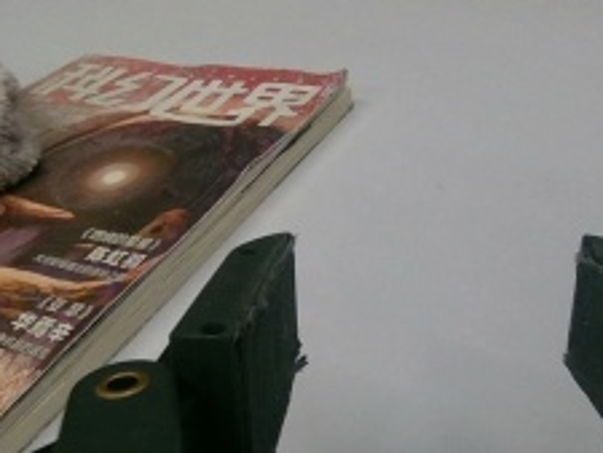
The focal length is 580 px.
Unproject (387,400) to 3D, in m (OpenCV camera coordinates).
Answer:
(0.025, 0.050, 0.163)

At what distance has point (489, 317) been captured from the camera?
7.09 inches

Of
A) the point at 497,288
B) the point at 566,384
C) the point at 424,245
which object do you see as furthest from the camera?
the point at 424,245

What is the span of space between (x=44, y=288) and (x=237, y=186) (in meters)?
0.075

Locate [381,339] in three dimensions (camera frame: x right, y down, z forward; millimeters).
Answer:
(26, 36, 181)

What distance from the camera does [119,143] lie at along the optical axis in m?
0.286

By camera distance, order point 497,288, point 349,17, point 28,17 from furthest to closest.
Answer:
1. point 28,17
2. point 349,17
3. point 497,288

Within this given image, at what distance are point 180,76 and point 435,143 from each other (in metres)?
0.152

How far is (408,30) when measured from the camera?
371 mm

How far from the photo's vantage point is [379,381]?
16.8 centimetres

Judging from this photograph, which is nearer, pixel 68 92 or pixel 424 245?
pixel 424 245

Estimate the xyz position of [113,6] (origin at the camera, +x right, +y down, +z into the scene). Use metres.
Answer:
(-0.138, -0.165, 0.472)

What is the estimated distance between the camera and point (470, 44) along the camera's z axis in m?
0.344

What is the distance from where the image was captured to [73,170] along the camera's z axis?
0.274 metres

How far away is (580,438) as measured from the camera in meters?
0.143

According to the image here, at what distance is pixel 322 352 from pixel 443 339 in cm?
3.8

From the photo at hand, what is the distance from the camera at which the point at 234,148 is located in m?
0.257

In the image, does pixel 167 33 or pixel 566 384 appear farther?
pixel 167 33

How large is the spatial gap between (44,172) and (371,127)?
0.147 metres

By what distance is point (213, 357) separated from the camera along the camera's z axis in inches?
2.91

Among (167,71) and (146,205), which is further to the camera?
(167,71)

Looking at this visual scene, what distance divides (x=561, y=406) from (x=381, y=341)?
0.056 metres

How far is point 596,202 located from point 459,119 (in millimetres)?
84
